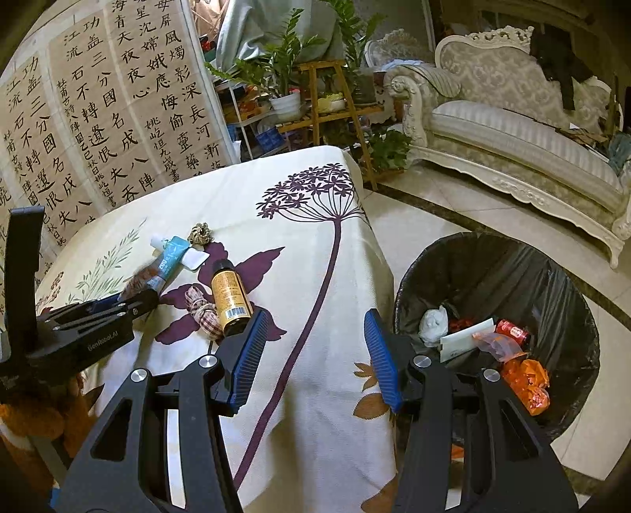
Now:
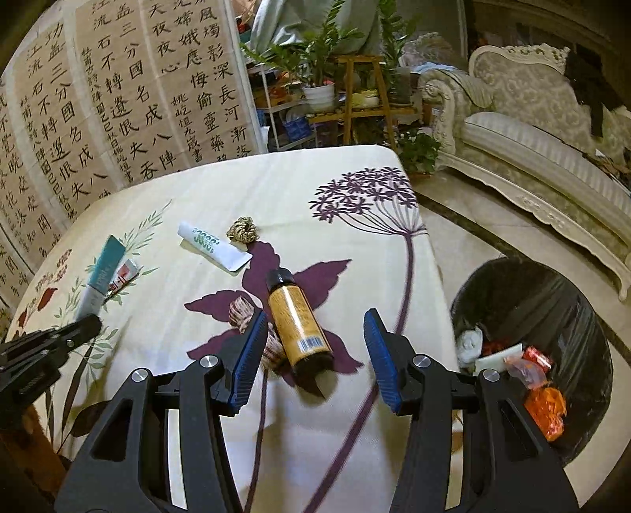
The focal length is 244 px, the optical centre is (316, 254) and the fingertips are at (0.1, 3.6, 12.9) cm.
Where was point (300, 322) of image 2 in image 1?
[231, 298]
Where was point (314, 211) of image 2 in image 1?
[259, 211]
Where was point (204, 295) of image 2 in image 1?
[168, 291]
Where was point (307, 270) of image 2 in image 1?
[247, 260]
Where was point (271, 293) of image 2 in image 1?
[213, 278]
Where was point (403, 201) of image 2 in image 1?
[339, 191]
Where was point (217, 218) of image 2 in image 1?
[182, 228]
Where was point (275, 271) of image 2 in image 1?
[219, 261]
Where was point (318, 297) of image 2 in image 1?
[254, 280]
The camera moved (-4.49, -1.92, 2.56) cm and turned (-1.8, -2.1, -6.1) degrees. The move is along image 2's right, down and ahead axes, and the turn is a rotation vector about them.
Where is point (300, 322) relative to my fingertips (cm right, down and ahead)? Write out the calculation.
Same point in image 1: (231, 298)
Lens distortion: too large to triangulate
Depth by eye ~ 12.8 cm
Right of the camera = (x - centre x) * depth / focal length = (300 - 316) * 12.8 / 244 = -0.8 cm
Down from the camera = (y - centre y) * depth / focal length = (322 - 254) * 12.8 / 244 = 3.6 cm
Offset = (right, down, depth) - fingertips = (-0.8, 3.6, 12.8) - (0.1, 3.6, 12.9) = (-0.9, 0.0, -0.1) cm
Between the fingers? yes
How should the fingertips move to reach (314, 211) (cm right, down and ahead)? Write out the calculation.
Same point in image 1: (259, 211)
Lens distortion: small
Without the rotation = (259, 211) rotated by (1.8, 2.1, 6.1) degrees = (273, 198)
Disparity in x = 273 - 314 = -41 px
Pixels from centre = 273 - 316 = -43 px
Depth = (focal length * move right - pixels from centre * move ahead) / disparity = (244 * (-4.49) - (-43) * 2.56) / (-41) = (-1095.56 - (-110.08)) / (-41) = -985.48 / (-41) = 24.0 cm
Right of the camera ~ -0.2 cm
Down from the camera ~ -4.4 cm
Offset = (right, down, depth) - fingertips = (-0.2, -4.4, 24.0) - (0.1, 3.6, 12.9) = (-0.3, -8.0, 11.1) cm
Between the fingers? no
